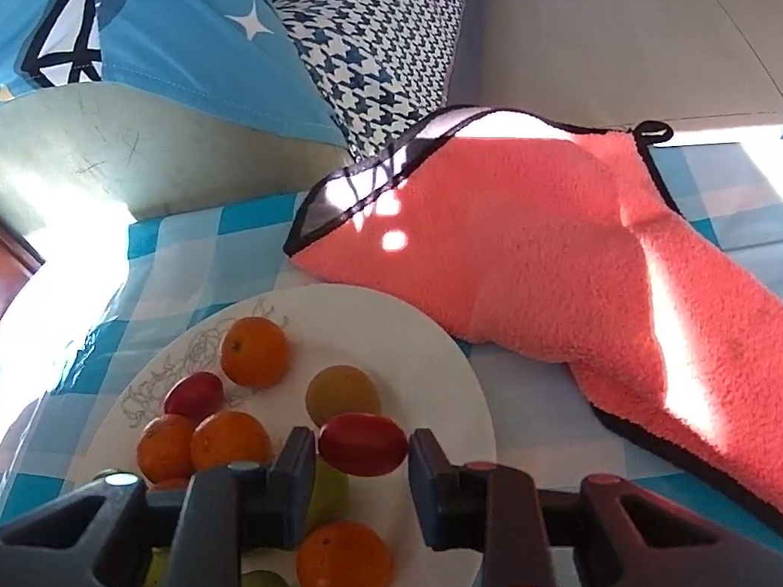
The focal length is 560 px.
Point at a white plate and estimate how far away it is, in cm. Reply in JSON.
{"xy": [421, 372], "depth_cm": 21.1}
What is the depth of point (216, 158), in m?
0.347
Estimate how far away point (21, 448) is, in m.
0.313
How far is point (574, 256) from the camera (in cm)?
18.5
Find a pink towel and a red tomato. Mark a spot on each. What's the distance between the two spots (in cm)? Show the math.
Pink towel: at (538, 240), depth ≈ 20.2 cm
Red tomato: at (358, 443), depth ≈ 13.0 cm
Offset in the image plane ≈ 8.9 cm
Depth offset = 20.2 - 13.0 = 7.2 cm
Straight-line distance = √(offset in the image plane² + depth offset²) = √(8.9² + 7.2²) = 11.4 cm
